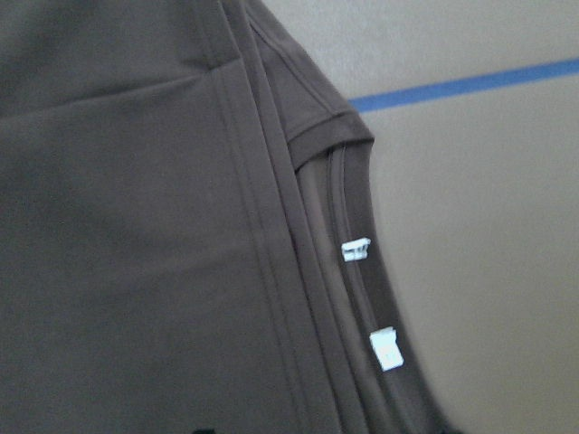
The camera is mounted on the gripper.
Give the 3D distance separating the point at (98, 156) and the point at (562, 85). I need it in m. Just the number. 0.275
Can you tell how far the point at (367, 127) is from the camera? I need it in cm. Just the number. 24.3
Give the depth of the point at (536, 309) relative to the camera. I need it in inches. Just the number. 8.8
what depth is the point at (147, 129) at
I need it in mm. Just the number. 241
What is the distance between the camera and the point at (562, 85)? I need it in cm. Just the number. 24.8
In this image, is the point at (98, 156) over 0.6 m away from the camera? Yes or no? No.
